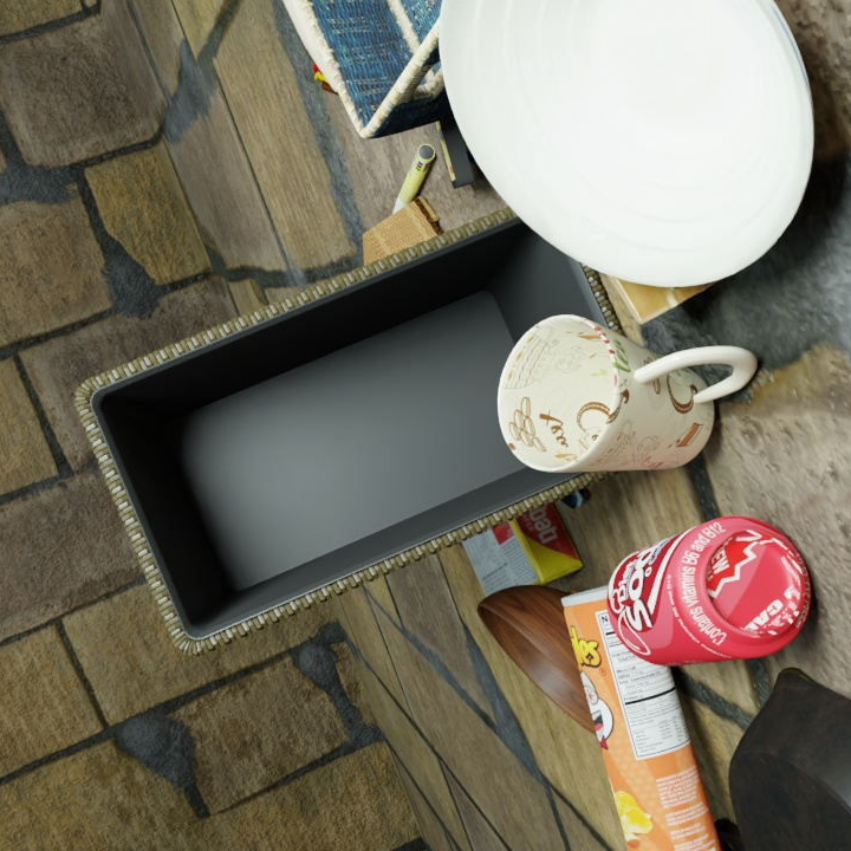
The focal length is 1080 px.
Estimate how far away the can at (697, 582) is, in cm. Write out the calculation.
Edge pixels: (607, 592), (811, 592)
Physical span ≈ 11.7 cm
Apparent span = 811 − 607 = 204 px
Depth = focal length × physical span / apparent span = 1080 × 11.7 / 204 = 61.9 cm
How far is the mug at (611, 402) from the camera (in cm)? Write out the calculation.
Edge pixels: (498, 381), (714, 423)
Physical span ≈ 11.5 cm
Apparent span = √((714 − 498)² + (423 − 381)²) = 220 px
Depth = focal length × physical span / apparent span = 1080 × 11.5 / 220 = 56.5 cm
